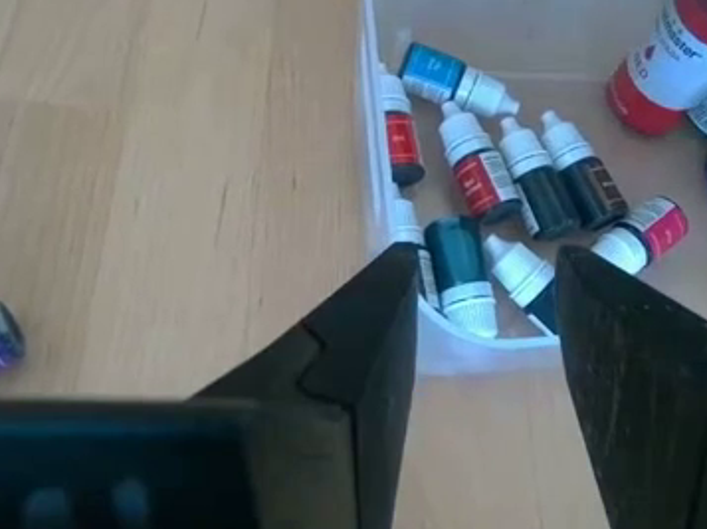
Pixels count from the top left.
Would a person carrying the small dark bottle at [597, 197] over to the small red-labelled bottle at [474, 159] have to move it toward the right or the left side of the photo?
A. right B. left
B.
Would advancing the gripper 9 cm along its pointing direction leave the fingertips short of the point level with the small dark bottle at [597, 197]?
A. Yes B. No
A.
